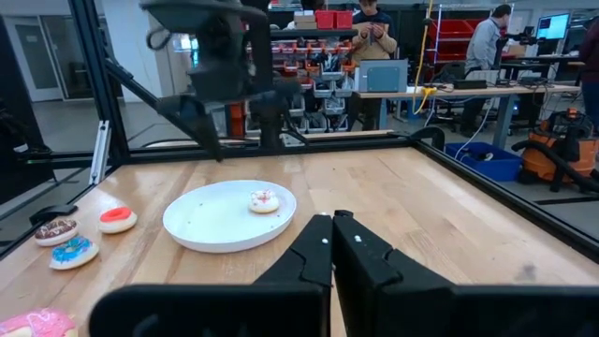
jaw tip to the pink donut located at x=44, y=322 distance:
30 cm
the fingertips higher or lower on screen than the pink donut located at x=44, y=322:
higher
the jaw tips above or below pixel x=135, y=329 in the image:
above
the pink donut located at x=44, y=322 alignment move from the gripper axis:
left 23 cm; down 16 cm
